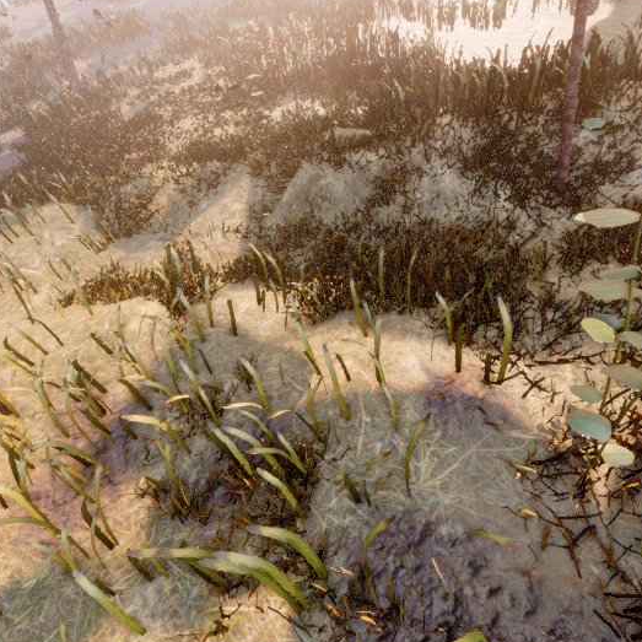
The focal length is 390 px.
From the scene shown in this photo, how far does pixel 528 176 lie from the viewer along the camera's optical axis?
7600 mm

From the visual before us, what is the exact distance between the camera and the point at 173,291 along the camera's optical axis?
7.32 metres

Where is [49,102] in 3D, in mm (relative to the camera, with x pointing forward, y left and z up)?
(20389, 14474, 11628)

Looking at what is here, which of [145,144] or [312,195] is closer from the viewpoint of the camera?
[312,195]

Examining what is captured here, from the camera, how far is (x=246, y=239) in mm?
9891

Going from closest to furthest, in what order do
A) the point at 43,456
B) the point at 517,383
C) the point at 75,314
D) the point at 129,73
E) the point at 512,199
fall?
the point at 517,383 < the point at 43,456 < the point at 512,199 < the point at 75,314 < the point at 129,73

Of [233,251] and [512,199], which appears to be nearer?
[512,199]

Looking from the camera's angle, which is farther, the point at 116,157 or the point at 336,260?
the point at 116,157

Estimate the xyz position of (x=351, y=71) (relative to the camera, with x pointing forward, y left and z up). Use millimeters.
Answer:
(15651, -1182, 9881)

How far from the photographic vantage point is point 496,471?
384cm

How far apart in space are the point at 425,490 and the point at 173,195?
1017 cm

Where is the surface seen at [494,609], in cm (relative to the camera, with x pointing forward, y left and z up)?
(295, -127, -213)

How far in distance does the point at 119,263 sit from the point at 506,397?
31.9ft

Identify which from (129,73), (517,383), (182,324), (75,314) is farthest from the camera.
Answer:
(129,73)

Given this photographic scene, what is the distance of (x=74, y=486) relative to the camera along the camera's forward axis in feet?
14.3

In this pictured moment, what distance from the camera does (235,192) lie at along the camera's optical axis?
10999mm

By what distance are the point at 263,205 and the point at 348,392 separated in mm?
6612

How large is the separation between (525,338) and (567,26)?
53.9ft

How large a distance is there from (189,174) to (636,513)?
37.8ft

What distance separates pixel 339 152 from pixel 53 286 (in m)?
8.14

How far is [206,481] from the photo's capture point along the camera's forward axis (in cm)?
454

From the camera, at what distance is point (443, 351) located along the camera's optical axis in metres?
5.09

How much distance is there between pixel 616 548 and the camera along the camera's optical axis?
331cm
